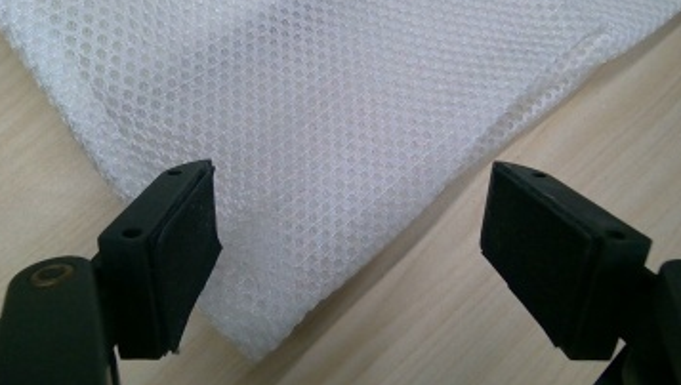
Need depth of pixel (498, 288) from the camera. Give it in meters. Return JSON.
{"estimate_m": 0.147}
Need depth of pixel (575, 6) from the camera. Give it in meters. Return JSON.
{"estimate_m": 0.167}
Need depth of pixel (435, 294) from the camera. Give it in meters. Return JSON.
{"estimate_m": 0.144}
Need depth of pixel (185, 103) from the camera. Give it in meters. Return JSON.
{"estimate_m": 0.139}
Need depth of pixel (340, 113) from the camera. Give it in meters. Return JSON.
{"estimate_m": 0.146}
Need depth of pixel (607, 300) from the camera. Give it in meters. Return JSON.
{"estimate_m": 0.073}
